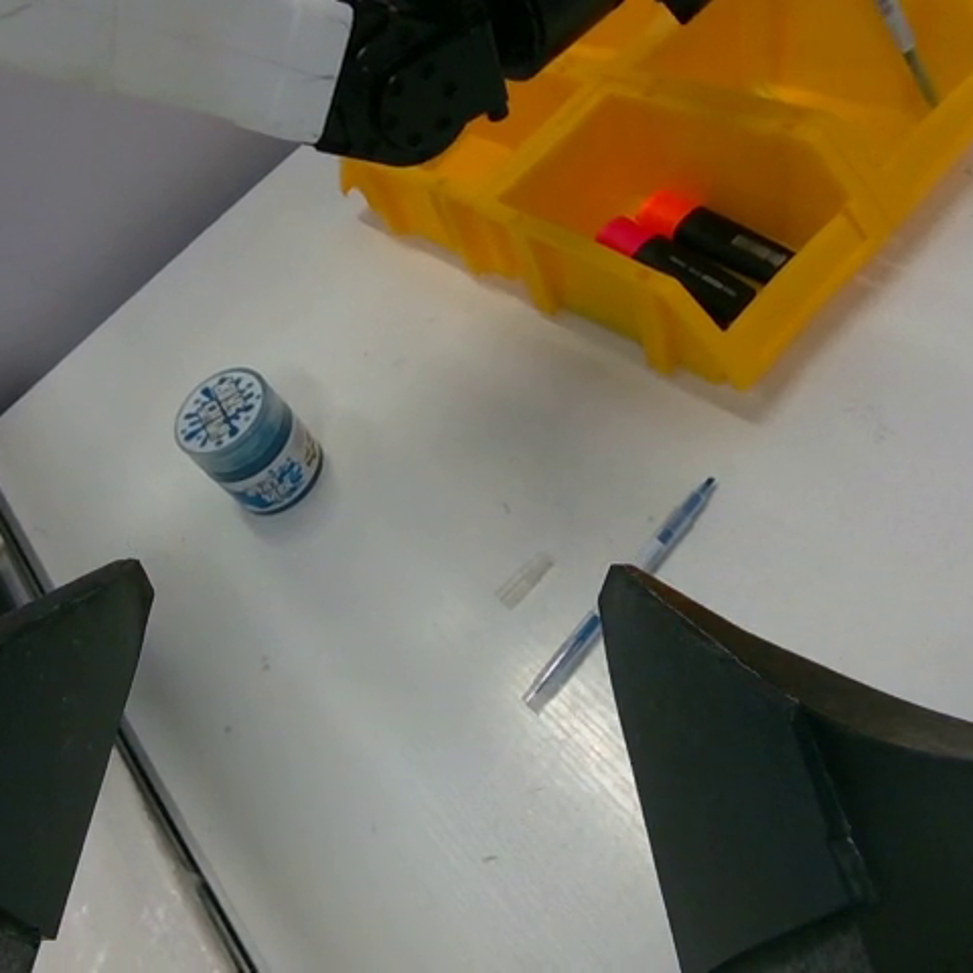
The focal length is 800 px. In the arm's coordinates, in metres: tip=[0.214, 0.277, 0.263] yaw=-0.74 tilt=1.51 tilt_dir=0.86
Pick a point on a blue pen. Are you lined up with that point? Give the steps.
Blue pen: pixel (655, 552)
Spot straight below the gripper: (619, 847)
Gap right in the image: about 0.039 m
Gap up in the image: about 0.129 m
Image right, in the arm's axes = (cos(yaw), sin(yaw)) = (cos(-0.74), sin(-0.74)) = (0.738, -0.674)
Image up, in the arm's axes = (-sin(yaw), cos(yaw)) = (0.674, 0.738)
Move = gap right * image right + gap up * image up = 0.039 * (0.738, -0.674) + 0.129 * (0.674, 0.738) = (0.116, 0.069) m
New position = tip + move = (0.214, 0.277) + (0.116, 0.069) = (0.330, 0.346) m
Distance to move = sqrt(0.116^2 + 0.069^2) = 0.135 m
Lined up (within 0.02 m)? 0.135 >= 0.02, so no
